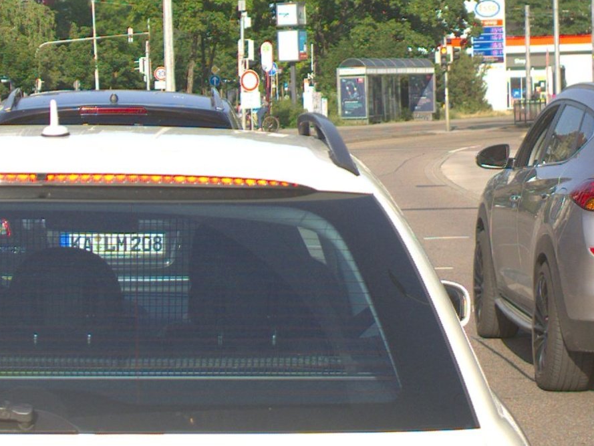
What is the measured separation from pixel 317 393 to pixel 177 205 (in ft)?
1.42

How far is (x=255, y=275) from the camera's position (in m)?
3.59

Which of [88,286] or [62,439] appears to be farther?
[88,286]

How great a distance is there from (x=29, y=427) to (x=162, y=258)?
471mm

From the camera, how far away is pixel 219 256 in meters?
3.60

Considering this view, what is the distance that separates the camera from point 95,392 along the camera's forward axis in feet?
11.2

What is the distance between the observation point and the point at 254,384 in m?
3.61

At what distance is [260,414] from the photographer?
3.36m

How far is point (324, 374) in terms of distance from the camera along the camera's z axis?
3.66m

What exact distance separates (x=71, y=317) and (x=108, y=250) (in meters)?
0.34

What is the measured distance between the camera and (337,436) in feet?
11.3

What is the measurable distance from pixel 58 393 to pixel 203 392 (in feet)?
0.76

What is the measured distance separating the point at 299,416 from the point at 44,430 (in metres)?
0.37

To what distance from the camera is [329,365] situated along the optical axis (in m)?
3.61

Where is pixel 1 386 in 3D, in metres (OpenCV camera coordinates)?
(-0.45, 0.25, 3.49)

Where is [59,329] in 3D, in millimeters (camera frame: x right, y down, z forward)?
(-362, 162, 3482)

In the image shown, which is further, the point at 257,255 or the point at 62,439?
the point at 257,255

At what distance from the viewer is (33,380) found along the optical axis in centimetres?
334

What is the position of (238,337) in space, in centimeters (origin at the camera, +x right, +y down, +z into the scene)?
(-9, 17, 354)

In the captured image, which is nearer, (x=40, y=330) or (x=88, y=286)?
(x=40, y=330)

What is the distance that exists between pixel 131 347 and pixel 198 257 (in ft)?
0.87
